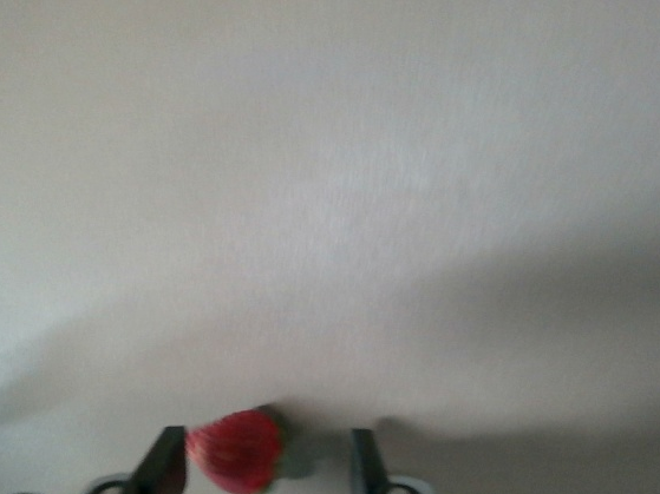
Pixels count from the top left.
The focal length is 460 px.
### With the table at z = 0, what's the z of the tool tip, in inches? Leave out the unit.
0.6

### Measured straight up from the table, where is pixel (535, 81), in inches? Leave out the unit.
0.0

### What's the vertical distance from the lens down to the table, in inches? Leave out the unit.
6.0

